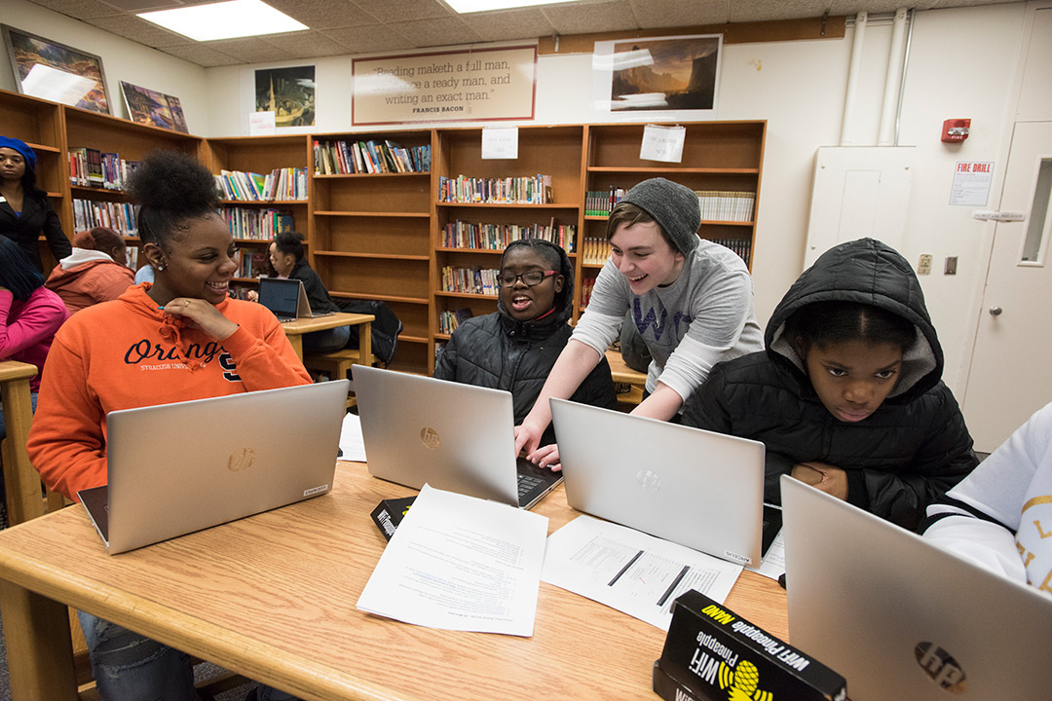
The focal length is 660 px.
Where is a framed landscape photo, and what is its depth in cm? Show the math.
Location: (154, 107)
Edges: (121, 91), (188, 131)
Span in the image = √((188 - 121)² + (131 - 91)²) = 78 px
Physical span ≈ 46.8 cm
Distance = focal length · physical span / span in the image = 660 · 46.8 / 78 = 396.0 cm
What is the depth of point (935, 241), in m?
3.019
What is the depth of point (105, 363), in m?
1.082
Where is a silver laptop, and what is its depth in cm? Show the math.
Location: (214, 461)
Edges: (84, 503), (341, 420)
Span in the image = √((341 - 84)² + (503 - 420)²) = 270 px
Physical span ≈ 36.1 cm
Distance = focal length · physical span / span in the image = 660 · 36.1 / 270 = 88.2 cm
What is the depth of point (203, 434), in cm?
84.7
